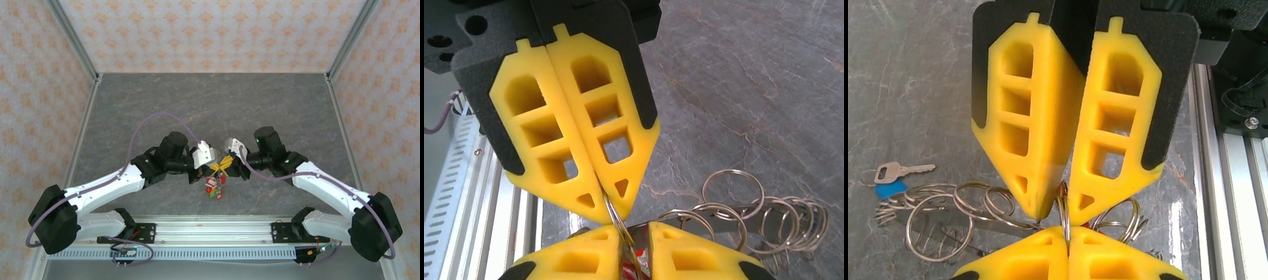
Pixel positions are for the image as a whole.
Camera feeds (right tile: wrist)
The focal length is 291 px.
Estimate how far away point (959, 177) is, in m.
0.28
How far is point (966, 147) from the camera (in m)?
0.30
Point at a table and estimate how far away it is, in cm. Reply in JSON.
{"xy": [906, 66], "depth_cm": 35.8}
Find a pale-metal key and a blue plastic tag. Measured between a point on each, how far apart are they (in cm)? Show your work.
Pale-metal key: pixel (899, 171), depth ≈ 27.7 cm
Blue plastic tag: pixel (890, 189), depth ≈ 26.5 cm
Offset across the image ≈ 1.6 cm
Depth offset = 27.7 - 26.5 = 1.2 cm
Total distance = sqrt(offset across the image^2 + depth offset^2) = sqrt(1.6^2 + 1.2^2) = 2.0 cm
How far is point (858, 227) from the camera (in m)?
0.25
